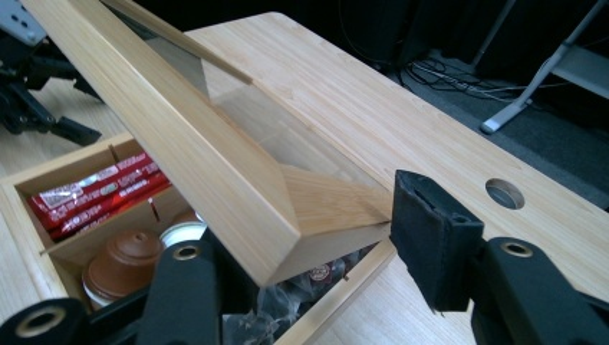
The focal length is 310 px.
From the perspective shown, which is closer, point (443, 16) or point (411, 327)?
point (411, 327)

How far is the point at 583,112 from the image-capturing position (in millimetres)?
1751

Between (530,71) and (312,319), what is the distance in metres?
2.184

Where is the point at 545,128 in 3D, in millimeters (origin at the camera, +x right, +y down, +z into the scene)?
(1328, -241, 1705)

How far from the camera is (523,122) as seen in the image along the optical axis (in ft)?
5.616

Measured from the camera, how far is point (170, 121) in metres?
0.073

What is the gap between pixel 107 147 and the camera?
0.259 m

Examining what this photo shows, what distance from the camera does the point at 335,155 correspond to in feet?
0.950

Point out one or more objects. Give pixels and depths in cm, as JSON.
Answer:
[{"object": "lid", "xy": [178, 137], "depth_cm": 7.2}]

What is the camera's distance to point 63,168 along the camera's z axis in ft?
0.796

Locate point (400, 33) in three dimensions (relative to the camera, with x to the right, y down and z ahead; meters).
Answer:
(0.498, -0.718, 1.611)

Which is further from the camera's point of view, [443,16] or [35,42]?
[443,16]

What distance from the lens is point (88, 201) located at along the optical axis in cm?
24.7

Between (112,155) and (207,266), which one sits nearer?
(207,266)

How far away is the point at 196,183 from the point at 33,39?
36.8 centimetres

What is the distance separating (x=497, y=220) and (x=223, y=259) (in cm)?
38.5

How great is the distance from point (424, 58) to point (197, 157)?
226.0 cm

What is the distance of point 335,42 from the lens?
1702 millimetres
